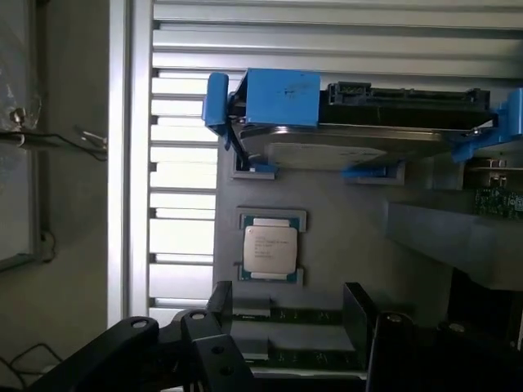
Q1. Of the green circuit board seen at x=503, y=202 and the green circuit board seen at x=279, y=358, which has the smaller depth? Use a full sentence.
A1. Out of the green circuit board seen at x=503, y=202 and the green circuit board seen at x=279, y=358, closest to the camera is the green circuit board seen at x=503, y=202.

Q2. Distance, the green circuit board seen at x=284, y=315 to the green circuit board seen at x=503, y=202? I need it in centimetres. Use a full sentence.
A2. The green circuit board seen at x=284, y=315 and the green circuit board seen at x=503, y=202 are 17.8 cm apart.

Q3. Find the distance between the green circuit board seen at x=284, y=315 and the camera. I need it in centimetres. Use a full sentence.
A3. Relative to the camera, the green circuit board seen at x=284, y=315 sits at a depth of 26.1 cm.

